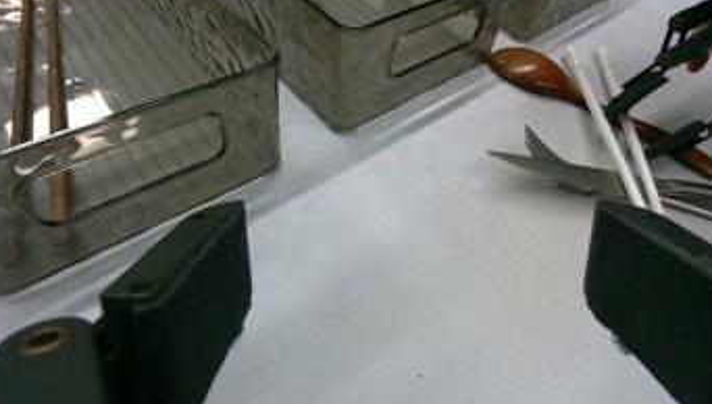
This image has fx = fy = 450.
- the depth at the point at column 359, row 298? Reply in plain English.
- The scene depth at the point at column 359, row 298 is 22.5 centimeters.
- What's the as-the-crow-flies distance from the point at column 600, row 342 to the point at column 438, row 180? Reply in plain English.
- Measured in 3D, the distance from the point at column 600, row 342 to the point at column 438, row 180 is 12.3 centimeters.
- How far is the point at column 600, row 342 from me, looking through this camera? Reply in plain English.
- The camera is separated from the point at column 600, row 342 by 21.9 centimeters.
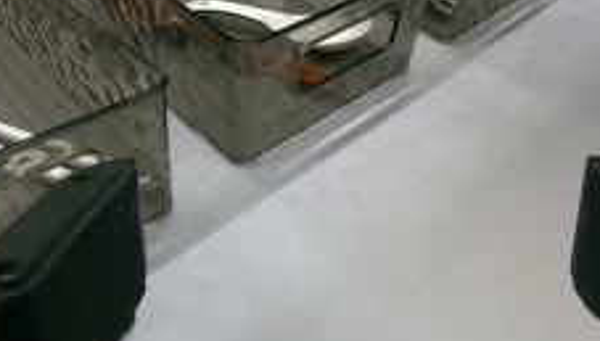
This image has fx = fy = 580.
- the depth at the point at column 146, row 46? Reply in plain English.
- The scene depth at the point at column 146, row 46 is 31.4 centimeters.
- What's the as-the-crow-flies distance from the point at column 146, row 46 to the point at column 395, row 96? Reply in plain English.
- Measured in 3D, the distance from the point at column 146, row 46 to the point at column 395, row 96 is 15.2 centimeters.
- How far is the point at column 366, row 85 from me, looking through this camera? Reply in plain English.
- The camera is separated from the point at column 366, row 85 by 34.9 centimeters.
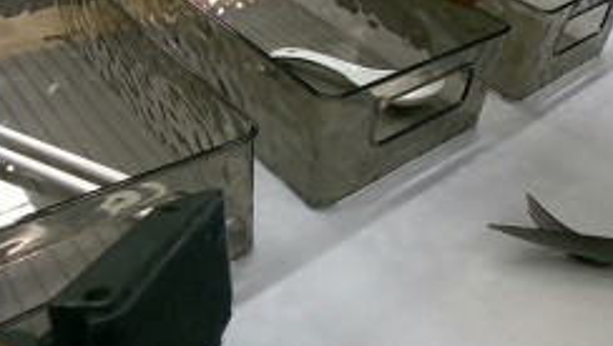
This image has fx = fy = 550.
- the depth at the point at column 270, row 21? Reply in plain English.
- The scene depth at the point at column 270, row 21 is 46.7 centimeters.
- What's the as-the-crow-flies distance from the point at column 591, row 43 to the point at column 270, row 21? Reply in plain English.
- Measured in 3D, the distance from the point at column 591, row 43 to the point at column 270, row 21 is 27.3 centimeters.
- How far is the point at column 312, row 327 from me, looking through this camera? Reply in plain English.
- The camera is separated from the point at column 312, row 327 by 25.2 centimeters.
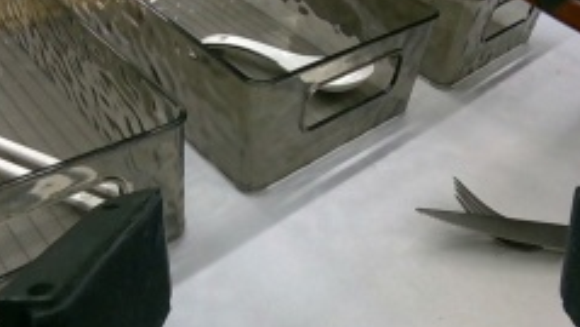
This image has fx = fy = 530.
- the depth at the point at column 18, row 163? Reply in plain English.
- The scene depth at the point at column 18, row 163 is 29.6 centimeters.
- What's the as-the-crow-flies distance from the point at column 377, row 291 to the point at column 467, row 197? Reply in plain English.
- Measured in 3D, the distance from the point at column 377, row 291 to the point at column 467, row 197 is 8.2 centimeters.
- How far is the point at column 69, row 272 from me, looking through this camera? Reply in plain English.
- The camera is separated from the point at column 69, row 272 by 7.1 centimeters.
